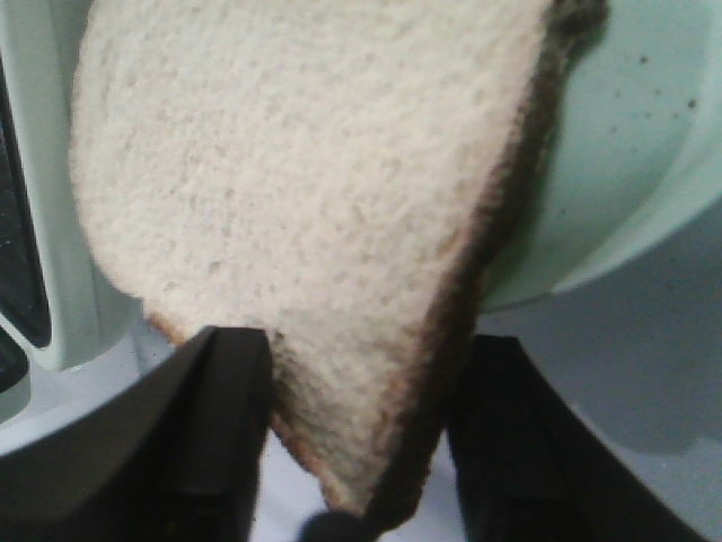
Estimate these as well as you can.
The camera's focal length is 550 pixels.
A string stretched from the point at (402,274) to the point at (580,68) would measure 2.0 in.
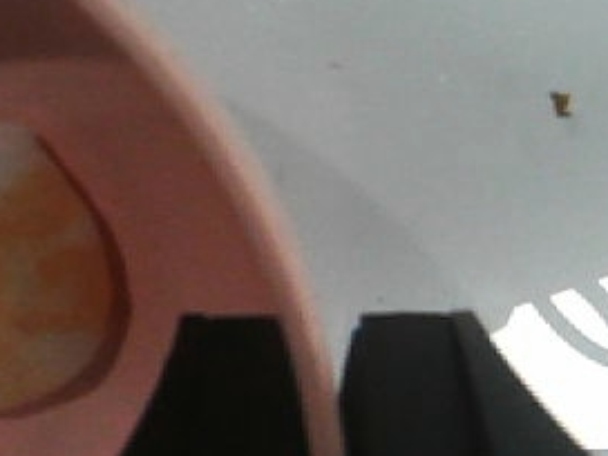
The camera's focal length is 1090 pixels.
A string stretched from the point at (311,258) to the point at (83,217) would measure 1.4 in.
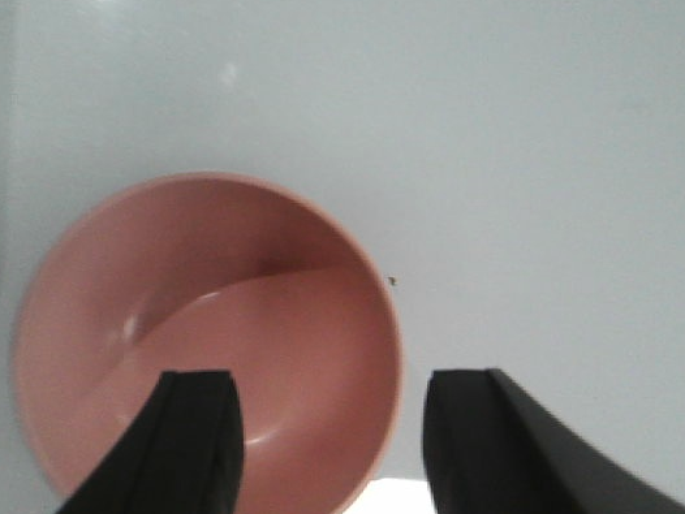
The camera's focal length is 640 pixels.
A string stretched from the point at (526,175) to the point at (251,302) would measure 5.4 in.
